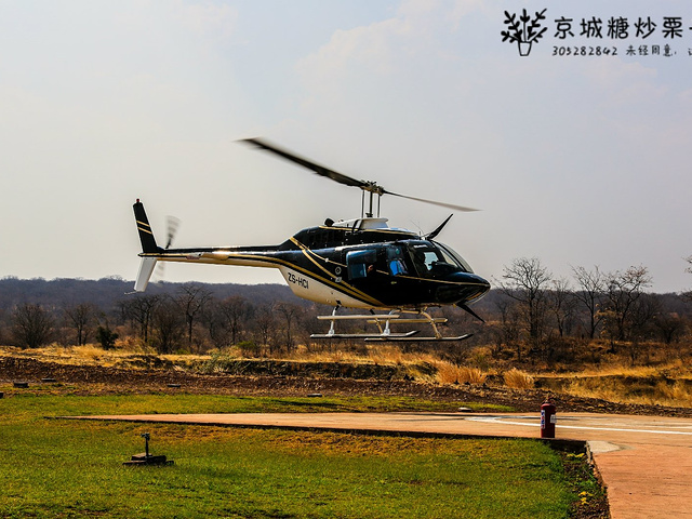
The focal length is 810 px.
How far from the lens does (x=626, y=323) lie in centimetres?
6630

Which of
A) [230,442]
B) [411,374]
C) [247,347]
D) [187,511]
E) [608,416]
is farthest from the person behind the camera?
[247,347]

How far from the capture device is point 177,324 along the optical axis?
6945cm

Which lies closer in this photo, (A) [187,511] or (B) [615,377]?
(A) [187,511]

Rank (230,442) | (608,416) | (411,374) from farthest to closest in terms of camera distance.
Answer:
(411,374), (608,416), (230,442)

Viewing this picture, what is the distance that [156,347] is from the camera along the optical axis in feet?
181

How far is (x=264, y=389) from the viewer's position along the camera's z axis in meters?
28.0

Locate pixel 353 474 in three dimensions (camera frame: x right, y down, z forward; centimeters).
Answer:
(11, 333, 1257)

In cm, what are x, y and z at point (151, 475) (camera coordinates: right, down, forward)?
(-284, 316, 1193)

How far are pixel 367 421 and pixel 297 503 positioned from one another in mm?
7856

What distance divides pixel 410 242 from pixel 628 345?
38373mm

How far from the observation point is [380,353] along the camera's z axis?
5469 centimetres

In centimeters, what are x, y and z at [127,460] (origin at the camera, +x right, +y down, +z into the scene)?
(-357, 328, 1329)

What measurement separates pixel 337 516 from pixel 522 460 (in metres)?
4.40

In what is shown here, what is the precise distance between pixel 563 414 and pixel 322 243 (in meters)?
9.48

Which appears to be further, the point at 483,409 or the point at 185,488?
the point at 483,409

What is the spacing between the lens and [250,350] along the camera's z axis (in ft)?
170

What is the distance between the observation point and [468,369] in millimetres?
33635

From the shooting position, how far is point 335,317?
2557cm

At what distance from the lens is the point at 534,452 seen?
13556 mm

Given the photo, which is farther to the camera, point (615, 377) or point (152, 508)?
point (615, 377)

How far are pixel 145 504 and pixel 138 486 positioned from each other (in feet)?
3.94

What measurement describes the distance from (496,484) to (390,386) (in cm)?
1726
